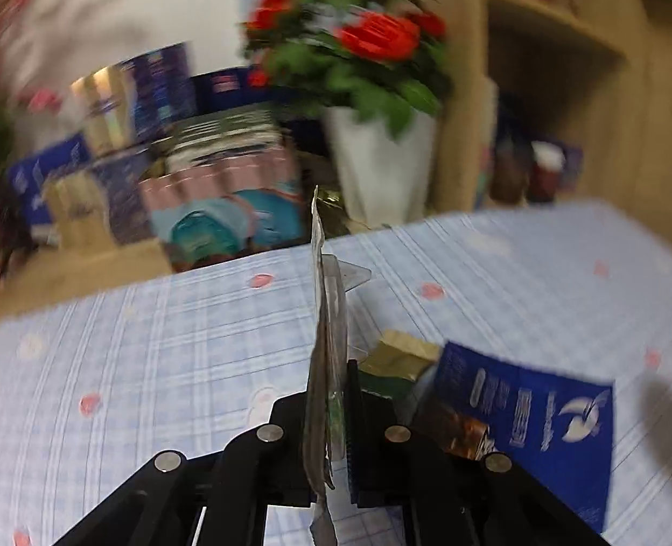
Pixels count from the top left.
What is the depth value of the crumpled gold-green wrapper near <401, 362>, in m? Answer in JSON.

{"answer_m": 0.250}

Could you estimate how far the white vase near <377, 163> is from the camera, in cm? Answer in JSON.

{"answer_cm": 41.9}

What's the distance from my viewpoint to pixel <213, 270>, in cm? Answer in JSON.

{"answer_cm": 38.5}

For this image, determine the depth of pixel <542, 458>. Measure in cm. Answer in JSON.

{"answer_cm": 15.9}

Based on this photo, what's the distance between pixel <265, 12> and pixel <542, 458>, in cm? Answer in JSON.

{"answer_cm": 48.2}

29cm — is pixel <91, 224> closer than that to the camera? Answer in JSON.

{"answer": false}

